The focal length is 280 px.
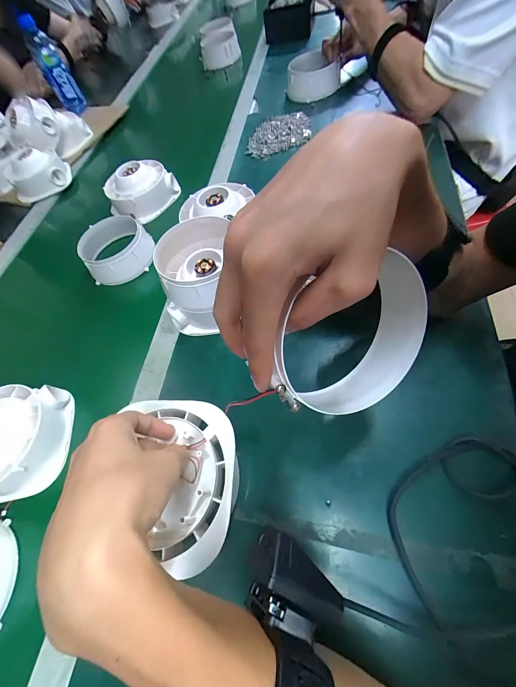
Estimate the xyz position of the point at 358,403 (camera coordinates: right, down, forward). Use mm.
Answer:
(73, 43, 207)

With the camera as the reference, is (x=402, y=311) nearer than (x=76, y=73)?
Yes

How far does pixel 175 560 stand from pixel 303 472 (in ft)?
0.462

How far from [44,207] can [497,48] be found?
0.910m

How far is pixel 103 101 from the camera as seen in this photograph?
125.7 centimetres

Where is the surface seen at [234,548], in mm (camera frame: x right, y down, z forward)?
(-23, 198, 274)

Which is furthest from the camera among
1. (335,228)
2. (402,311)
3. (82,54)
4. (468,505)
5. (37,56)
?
(82,54)

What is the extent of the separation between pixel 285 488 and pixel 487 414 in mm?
218

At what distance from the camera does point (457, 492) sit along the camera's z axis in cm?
27.0

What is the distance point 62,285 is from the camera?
0.713 meters

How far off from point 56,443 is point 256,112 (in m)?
0.846

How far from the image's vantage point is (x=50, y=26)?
1.060 m

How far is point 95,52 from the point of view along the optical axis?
1019 millimetres

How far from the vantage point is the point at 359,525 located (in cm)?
26.9

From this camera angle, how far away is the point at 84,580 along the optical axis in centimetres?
11.6

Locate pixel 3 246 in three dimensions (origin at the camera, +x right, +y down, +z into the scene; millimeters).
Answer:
(-538, -205, 571)

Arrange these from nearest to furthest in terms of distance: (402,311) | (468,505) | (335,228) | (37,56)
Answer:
(335,228) → (402,311) → (468,505) → (37,56)

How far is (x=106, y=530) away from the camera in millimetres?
128

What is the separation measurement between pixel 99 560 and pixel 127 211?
23.34 inches

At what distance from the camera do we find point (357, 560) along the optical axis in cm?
25.8

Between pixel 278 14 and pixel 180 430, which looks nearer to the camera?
pixel 180 430

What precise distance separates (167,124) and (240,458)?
1282 mm

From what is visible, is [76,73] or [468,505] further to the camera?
[76,73]
